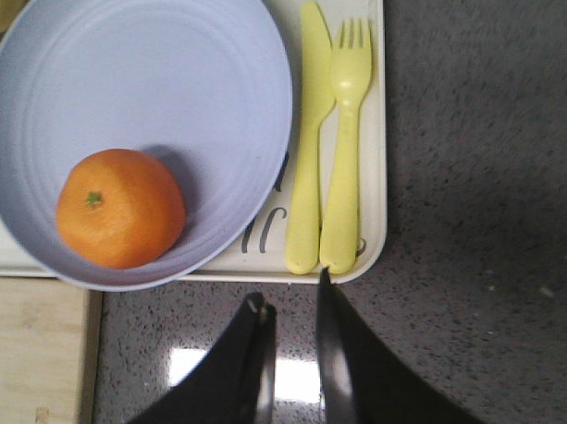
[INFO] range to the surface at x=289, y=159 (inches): 11.6
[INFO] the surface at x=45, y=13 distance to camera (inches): 12.6
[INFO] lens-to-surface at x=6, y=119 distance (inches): 12.7
